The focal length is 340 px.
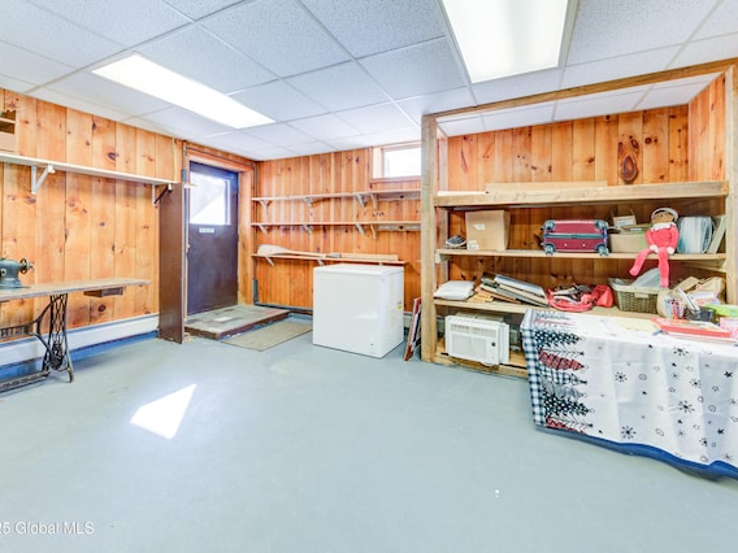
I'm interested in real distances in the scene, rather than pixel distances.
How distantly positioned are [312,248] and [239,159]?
167 cm

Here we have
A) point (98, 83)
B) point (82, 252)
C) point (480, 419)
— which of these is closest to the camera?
point (480, 419)

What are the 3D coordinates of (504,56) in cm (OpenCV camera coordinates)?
(92, -148, 224)

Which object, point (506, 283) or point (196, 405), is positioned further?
point (506, 283)

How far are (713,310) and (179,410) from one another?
135 inches

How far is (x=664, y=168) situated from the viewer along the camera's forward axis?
293 cm

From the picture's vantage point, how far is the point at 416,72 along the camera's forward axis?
2.42 m

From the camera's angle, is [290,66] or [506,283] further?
[506,283]

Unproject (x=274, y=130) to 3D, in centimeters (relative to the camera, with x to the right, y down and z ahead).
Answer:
(-102, -160, 373)

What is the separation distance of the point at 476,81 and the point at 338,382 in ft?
8.53

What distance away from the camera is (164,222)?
12.8 ft

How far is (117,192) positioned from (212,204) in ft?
4.33

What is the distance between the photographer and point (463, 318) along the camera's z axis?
302 cm

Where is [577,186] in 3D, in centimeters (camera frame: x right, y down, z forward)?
(186, -80, 294)

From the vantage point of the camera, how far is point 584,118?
318 centimetres

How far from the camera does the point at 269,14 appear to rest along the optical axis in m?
1.86

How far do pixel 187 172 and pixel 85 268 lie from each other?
1527mm

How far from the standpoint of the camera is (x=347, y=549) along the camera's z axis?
1.27 meters

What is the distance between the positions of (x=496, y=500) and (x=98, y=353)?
150 inches

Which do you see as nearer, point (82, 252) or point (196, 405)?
point (196, 405)

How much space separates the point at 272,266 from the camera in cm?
523

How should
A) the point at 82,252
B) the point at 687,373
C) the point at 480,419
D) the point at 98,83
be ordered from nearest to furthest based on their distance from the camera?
the point at 687,373 < the point at 480,419 < the point at 98,83 < the point at 82,252

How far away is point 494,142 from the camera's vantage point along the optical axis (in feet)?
11.6
